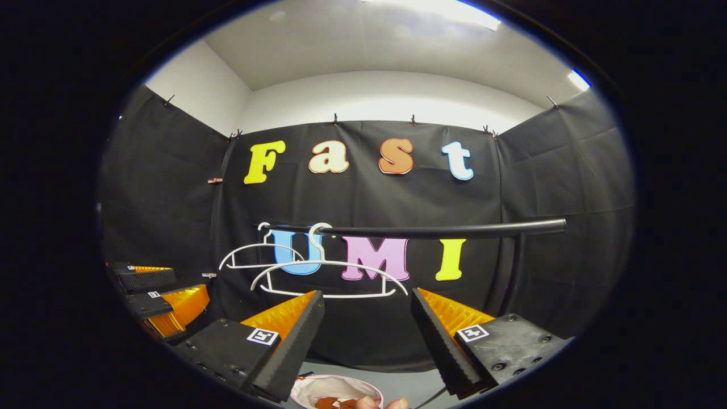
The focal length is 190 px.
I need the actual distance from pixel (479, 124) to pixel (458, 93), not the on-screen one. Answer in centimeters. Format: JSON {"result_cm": 54.1}
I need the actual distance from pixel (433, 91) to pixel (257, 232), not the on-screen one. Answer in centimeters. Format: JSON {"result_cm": 202.4}
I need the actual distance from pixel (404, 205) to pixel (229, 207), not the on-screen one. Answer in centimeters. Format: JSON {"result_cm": 109.5}
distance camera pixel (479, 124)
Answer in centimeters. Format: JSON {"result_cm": 122.0}
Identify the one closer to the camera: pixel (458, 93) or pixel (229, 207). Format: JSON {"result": "pixel (229, 207)"}
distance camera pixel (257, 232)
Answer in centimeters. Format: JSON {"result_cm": 95.7}
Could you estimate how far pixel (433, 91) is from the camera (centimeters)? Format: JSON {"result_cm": 134.7}
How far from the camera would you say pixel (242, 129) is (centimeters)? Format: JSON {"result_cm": 114.7}
